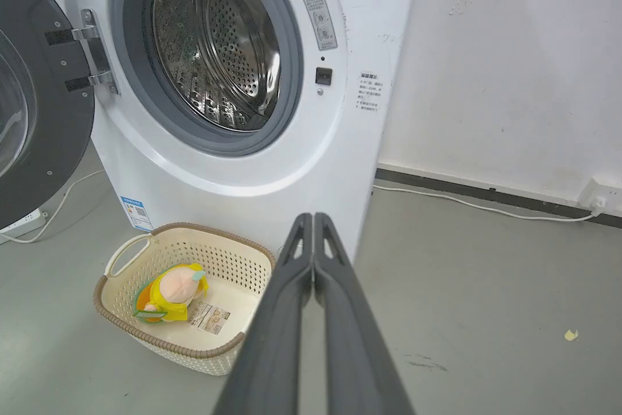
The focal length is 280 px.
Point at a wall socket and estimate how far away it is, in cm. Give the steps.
Position in the image: (603, 195)
Edge pixels: (592, 212), (615, 179)
Apparent size = sqrt((615 - 592)^2 + (212 - 179)^2) = 40 px
Physical size: about 11.5 cm
Depth = focal length * physical size / apparent size = 280 * 11.5 / 40 = 80.5 cm
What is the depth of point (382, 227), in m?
0.890
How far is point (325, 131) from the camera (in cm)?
46.0
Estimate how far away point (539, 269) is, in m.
0.786
